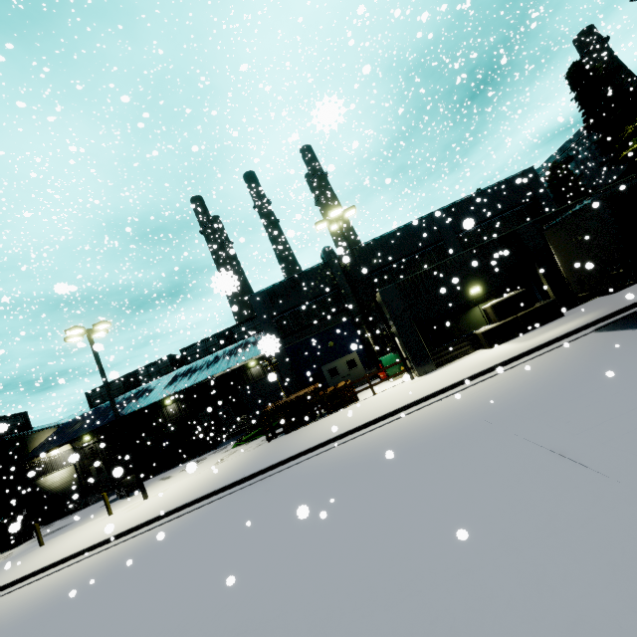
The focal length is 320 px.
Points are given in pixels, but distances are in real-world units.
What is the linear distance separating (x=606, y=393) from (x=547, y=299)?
1185 cm

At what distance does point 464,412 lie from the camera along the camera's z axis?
933 cm

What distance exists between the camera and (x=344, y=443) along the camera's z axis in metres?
11.7

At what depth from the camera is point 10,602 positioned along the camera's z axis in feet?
35.2

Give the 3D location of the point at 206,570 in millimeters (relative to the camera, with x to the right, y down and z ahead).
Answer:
(-2403, 5415, 6836)

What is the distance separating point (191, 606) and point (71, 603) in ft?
17.8

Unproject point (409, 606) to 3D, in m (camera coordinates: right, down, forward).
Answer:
(1.08, 3.41, 3.77)

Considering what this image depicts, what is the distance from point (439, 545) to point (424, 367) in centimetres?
1253

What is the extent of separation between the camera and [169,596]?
6461 millimetres

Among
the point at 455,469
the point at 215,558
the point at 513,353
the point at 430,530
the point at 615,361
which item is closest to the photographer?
the point at 430,530

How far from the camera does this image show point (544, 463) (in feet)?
17.5

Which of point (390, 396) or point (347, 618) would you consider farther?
point (390, 396)

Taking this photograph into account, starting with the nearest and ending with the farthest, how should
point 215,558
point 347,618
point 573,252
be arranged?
point 347,618 < point 215,558 < point 573,252

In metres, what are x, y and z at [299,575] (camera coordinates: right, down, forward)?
(-0.32, 4.25, 5.27)

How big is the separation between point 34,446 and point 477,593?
38893 mm

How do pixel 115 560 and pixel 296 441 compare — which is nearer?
pixel 115 560

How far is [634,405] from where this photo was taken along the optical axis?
229 inches

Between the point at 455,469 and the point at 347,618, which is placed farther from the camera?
the point at 455,469

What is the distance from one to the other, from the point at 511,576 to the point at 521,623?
0.56m

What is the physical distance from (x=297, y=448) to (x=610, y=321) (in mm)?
12703

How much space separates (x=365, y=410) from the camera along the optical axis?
46.9 ft

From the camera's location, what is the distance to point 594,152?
1577 inches

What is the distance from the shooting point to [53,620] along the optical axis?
782 cm
